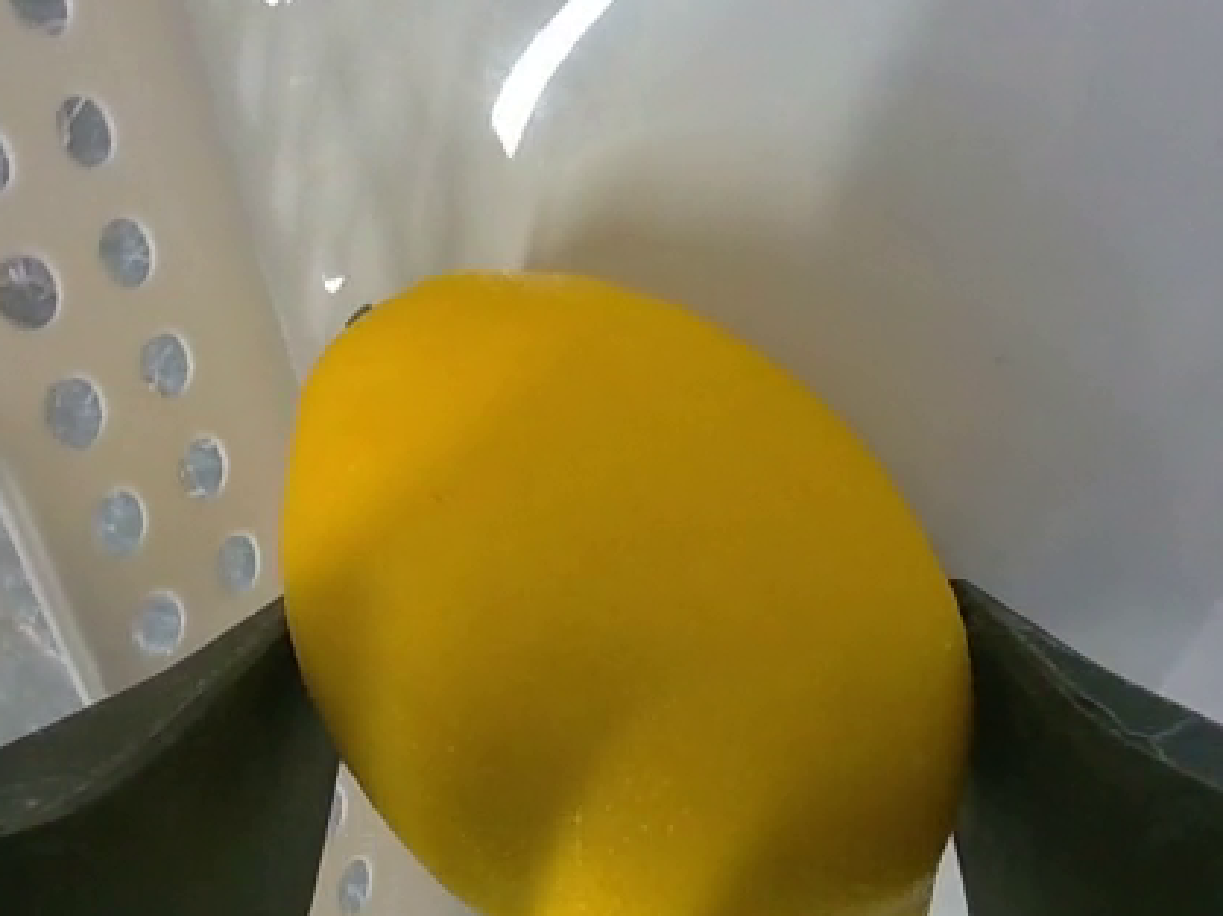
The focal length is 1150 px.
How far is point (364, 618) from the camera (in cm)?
11.0
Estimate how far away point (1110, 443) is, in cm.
13.6
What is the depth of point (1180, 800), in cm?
7.9
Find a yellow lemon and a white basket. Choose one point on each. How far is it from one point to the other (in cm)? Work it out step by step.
Yellow lemon: at (624, 616), depth ≈ 10.6 cm
White basket: at (908, 65), depth ≈ 12.4 cm
Gap across the image ≈ 6.5 cm
Depth gap = 12.4 − 10.6 = 1.8 cm
Total distance = √(gap across the image² + depth gap²) = √(6.5² + 1.8²) = 6.7 cm
